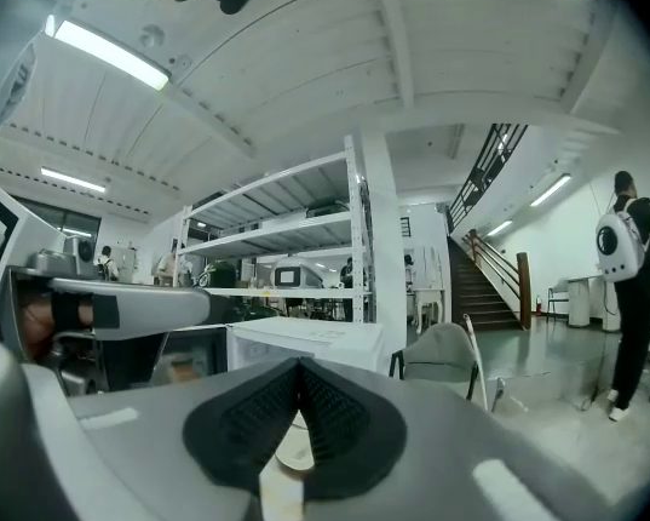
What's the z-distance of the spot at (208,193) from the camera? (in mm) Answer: 2615 millimetres
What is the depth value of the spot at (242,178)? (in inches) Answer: 92.0 inches
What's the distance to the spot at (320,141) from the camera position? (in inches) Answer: 74.7 inches
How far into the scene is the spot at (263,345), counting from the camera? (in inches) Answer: 24.7 inches
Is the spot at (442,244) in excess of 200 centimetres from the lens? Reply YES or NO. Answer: YES
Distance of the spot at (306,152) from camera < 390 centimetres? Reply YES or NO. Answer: YES
